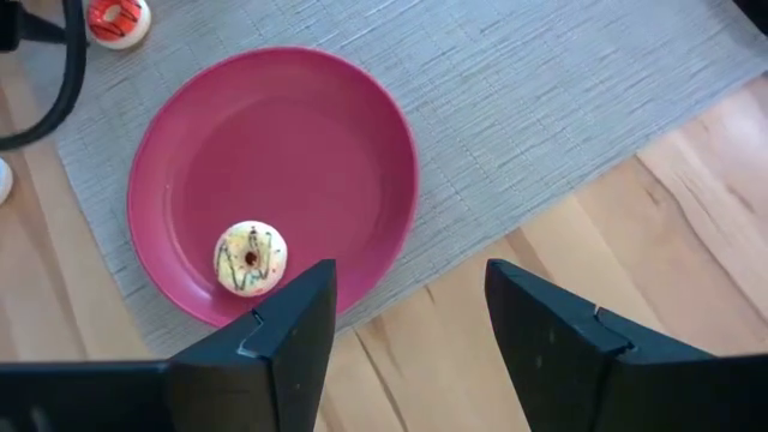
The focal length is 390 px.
If the small white donut at pixel (250, 257)'s image x-coordinate (increasing rightward) were mistakenly reported using the red donut at pixel (118, 18)'s, would the value be too large or too small?
too small

Would a sideways shift to the camera's left take the gripper away from or toward the small white donut at pixel (250, 257)?
toward

Suppose a haze effect is added that grows stronger toward the bottom of the picture; which of the small white donut at pixel (250, 257) or the red donut at pixel (118, 18) looks hazier?
the small white donut

